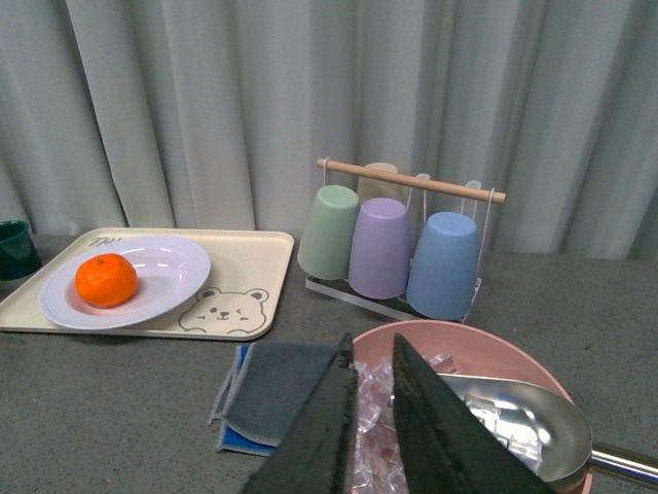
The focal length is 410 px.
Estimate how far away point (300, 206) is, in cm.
70.1
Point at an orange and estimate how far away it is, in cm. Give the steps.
Pixel: (106, 278)
Opposite edges: (106, 253), (106, 307)
Size in the image = 307 - 253 = 54 px
Actual size ~ 7.4 cm
Distance = focal length * actual size / size in the image = 410 * 7.4 / 54 = 56.2 cm
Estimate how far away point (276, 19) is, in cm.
54.7
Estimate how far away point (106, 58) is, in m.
0.57
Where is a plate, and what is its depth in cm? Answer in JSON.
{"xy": [172, 265], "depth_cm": 65.3}
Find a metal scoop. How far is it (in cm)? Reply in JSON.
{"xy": [528, 406], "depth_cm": 30.9}
